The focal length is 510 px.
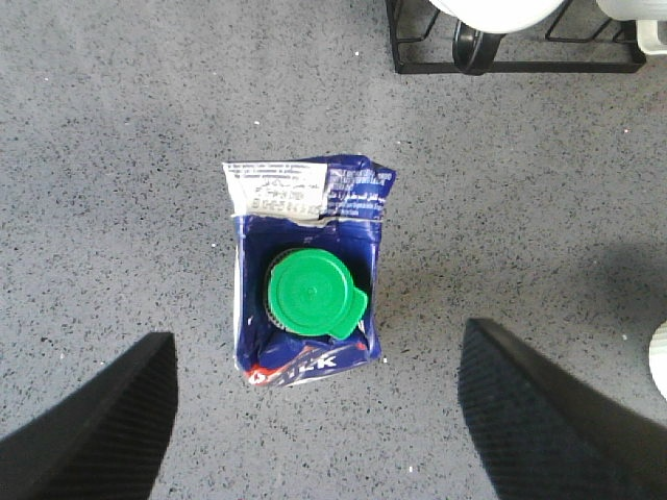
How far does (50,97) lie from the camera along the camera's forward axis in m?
0.418

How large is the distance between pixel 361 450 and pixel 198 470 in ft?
0.366

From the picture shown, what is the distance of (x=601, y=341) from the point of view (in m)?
0.401

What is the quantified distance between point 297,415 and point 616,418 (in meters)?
0.317

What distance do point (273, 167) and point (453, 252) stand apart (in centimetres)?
25.1

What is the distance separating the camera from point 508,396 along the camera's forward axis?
3.60 inches

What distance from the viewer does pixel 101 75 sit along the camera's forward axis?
42.9cm

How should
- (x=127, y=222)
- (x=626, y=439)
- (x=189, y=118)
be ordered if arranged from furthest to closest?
(x=189, y=118)
(x=127, y=222)
(x=626, y=439)

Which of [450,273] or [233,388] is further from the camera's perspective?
[450,273]

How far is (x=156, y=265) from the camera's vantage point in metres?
0.386

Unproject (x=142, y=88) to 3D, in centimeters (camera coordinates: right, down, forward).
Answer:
(-16.0, -11.6, 42.9)

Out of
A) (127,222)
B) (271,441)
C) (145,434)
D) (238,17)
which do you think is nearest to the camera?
(145,434)

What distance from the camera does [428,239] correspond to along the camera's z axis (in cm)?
41.6

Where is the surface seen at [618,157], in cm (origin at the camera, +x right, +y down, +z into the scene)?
(25.2, -6.1, 45.6)

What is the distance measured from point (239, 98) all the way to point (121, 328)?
0.207m

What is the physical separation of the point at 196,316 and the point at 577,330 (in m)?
0.294

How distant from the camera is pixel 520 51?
475 millimetres

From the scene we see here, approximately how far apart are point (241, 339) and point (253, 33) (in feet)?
1.116

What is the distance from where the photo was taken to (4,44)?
428 millimetres

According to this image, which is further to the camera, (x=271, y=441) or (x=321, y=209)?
(x=271, y=441)

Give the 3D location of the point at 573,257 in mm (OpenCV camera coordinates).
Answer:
(197, 25, 423)

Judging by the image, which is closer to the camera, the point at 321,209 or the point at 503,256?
the point at 321,209

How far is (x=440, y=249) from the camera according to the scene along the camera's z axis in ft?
1.360
